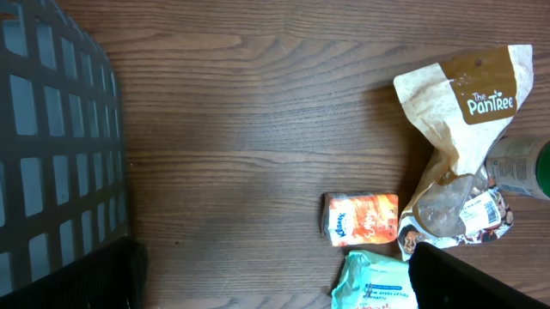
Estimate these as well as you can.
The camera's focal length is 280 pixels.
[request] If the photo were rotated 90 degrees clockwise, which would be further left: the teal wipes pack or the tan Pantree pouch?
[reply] the teal wipes pack
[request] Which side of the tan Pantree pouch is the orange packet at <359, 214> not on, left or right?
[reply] right
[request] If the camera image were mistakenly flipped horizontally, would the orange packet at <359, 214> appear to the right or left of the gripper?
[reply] left
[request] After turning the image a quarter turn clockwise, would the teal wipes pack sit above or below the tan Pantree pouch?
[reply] above
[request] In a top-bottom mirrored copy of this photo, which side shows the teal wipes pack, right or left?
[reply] right
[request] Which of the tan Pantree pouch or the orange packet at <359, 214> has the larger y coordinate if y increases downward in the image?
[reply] the orange packet
